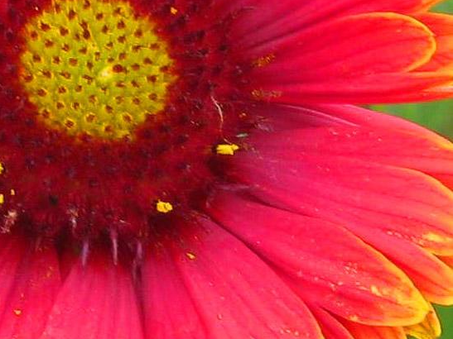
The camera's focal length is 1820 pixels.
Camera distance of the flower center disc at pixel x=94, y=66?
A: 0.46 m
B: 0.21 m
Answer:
B: 0.21 m
